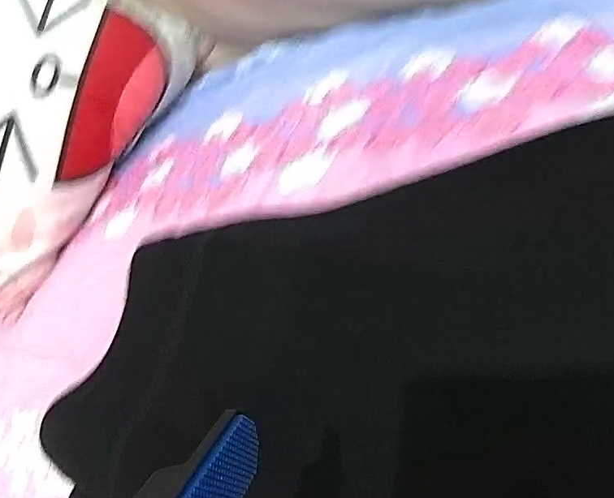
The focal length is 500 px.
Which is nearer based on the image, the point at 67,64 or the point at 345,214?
the point at 345,214

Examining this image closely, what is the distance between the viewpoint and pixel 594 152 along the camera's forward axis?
18.8 centimetres

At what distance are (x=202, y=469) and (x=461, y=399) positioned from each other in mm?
102

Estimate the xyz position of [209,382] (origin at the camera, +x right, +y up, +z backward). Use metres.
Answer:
(-0.048, -0.061, -0.230)

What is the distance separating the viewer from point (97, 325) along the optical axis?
0.34 metres

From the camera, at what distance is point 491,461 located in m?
0.14

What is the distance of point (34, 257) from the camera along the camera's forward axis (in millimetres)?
445

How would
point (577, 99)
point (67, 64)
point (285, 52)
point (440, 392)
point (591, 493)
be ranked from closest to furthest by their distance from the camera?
point (591, 493) < point (440, 392) < point (577, 99) < point (67, 64) < point (285, 52)

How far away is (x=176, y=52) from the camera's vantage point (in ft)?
1.65

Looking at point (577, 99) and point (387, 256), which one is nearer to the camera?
point (387, 256)

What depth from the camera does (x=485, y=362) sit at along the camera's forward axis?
0.538 ft

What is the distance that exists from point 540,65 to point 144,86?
38.0cm

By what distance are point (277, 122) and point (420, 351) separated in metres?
0.26

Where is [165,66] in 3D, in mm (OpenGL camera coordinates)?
(-159, 190, -494)

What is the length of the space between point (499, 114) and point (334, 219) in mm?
116

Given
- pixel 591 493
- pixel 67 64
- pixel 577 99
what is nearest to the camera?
pixel 591 493

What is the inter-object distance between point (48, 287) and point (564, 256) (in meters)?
0.44

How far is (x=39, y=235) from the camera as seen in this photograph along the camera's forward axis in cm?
44.2

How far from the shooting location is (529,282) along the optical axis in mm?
175

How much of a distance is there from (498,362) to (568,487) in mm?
52

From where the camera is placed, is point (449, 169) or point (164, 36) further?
point (164, 36)

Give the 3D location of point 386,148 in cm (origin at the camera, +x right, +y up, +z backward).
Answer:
(4.7, 6.1, -29.8)

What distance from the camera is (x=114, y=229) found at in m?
0.42
